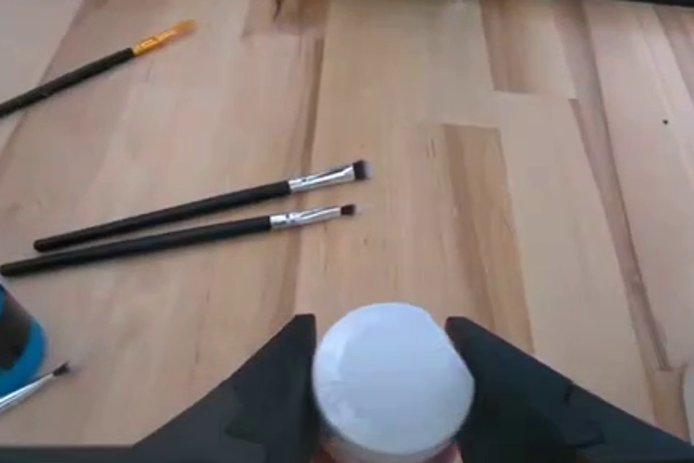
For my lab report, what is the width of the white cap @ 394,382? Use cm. roughly 2.5 cm
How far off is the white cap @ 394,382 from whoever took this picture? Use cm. 8.5 cm from the camera.
